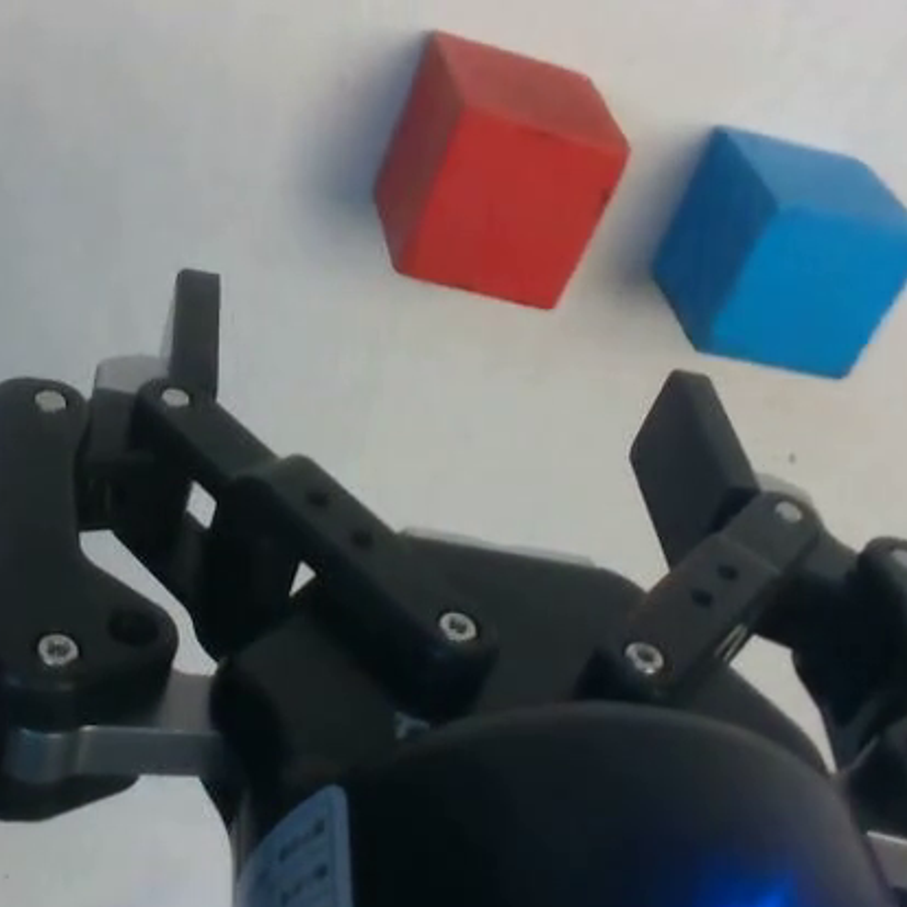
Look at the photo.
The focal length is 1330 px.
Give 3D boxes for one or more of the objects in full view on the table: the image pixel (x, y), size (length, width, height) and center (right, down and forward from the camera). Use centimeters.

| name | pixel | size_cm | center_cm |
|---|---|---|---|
| red cube | [500, 169] | [5.1, 4.9, 5.2] | [0.8, -8.0, 38.2] |

